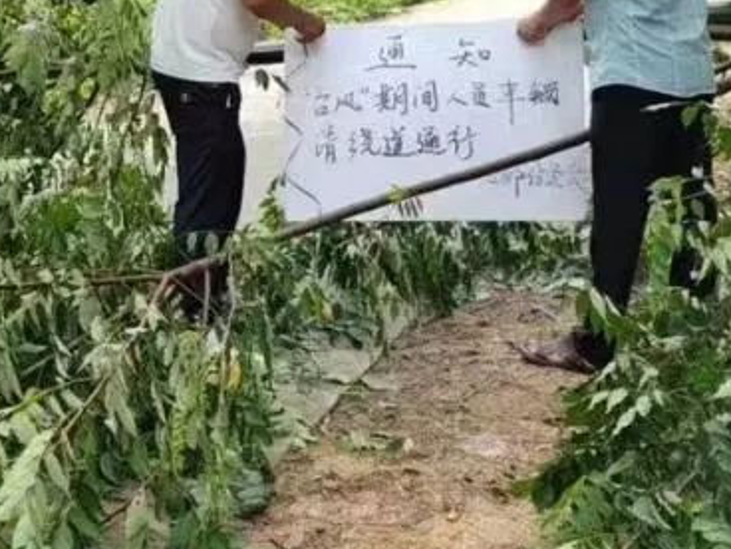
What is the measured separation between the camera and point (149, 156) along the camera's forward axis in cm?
419

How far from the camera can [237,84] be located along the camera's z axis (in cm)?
410

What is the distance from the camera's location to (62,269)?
359cm

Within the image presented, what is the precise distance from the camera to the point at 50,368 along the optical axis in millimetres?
3548

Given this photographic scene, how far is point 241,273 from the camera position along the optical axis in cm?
372

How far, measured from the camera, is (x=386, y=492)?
3568mm

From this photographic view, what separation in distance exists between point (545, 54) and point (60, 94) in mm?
1257

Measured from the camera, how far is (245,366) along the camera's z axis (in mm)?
3457

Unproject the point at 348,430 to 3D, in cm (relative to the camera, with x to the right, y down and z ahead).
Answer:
(-5, 40, 394)

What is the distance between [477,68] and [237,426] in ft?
3.73

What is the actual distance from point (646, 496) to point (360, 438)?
114 centimetres

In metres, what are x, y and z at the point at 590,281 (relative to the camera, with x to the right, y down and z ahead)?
(0.60, 0.02, 4.25)

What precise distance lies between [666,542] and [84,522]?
1.09 metres

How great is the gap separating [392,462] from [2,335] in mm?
1011

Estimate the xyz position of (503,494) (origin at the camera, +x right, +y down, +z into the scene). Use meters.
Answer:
(0.31, 0.50, 3.54)

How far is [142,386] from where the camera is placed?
3368 mm

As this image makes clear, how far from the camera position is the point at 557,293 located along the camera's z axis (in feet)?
15.9

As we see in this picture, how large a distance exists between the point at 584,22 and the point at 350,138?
0.66m
